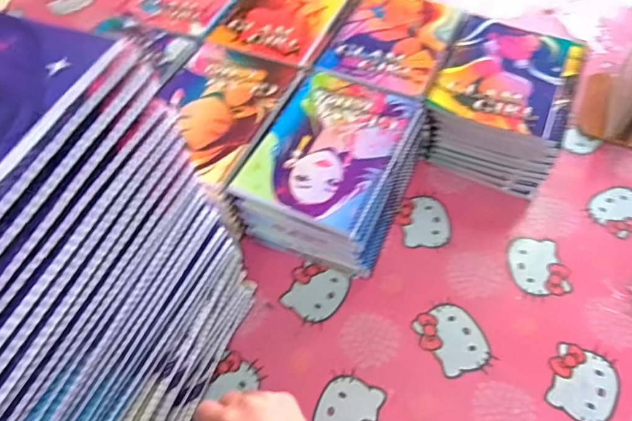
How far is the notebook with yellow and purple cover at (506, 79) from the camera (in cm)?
56.2
